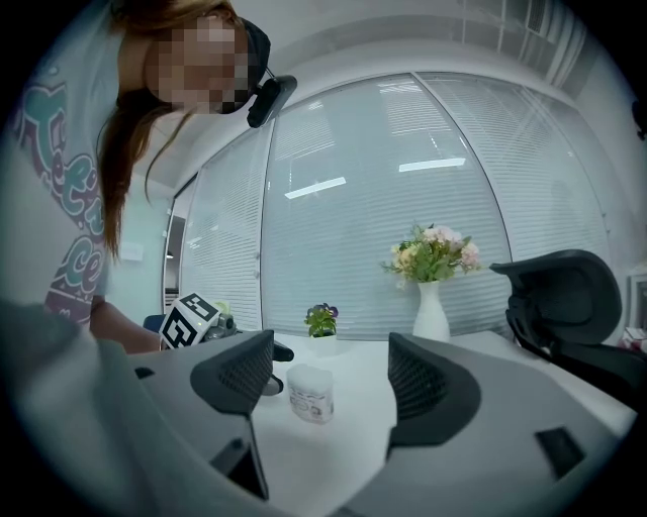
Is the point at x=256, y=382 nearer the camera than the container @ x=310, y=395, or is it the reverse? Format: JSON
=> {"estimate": "point at x=256, y=382"}
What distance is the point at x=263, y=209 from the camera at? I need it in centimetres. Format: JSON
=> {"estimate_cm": 75.7}
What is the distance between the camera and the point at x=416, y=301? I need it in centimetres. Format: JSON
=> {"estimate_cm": 46.7}
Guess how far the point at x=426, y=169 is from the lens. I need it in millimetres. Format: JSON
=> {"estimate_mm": 489}
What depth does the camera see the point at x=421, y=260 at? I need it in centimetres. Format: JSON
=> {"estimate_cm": 32.3}
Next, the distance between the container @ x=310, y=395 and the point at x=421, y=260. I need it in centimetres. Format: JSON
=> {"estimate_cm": 34.1}
